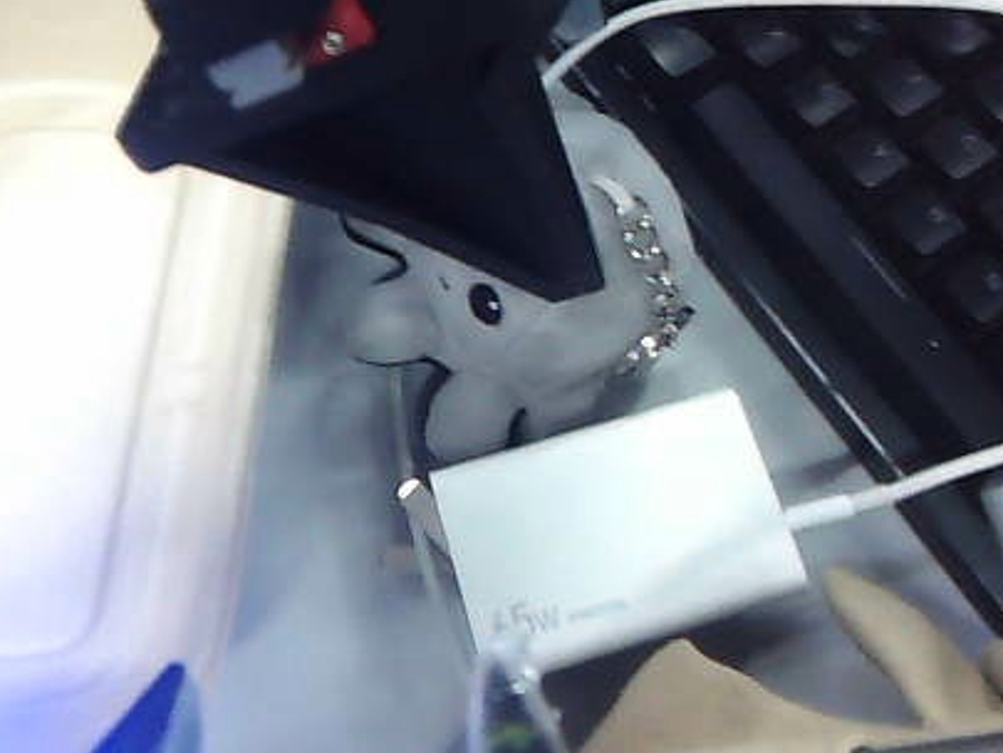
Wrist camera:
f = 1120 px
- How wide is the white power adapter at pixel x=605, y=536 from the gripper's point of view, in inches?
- The white power adapter at pixel x=605, y=536: about 1.6 in.
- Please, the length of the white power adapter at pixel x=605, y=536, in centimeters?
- Probably 6.5 cm.
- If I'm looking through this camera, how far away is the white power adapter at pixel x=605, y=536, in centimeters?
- 22.4 cm from the camera.
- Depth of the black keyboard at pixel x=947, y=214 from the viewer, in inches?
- I'd estimate 10.2 in.
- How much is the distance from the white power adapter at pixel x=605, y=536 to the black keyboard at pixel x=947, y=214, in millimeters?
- Approximately 111 mm.
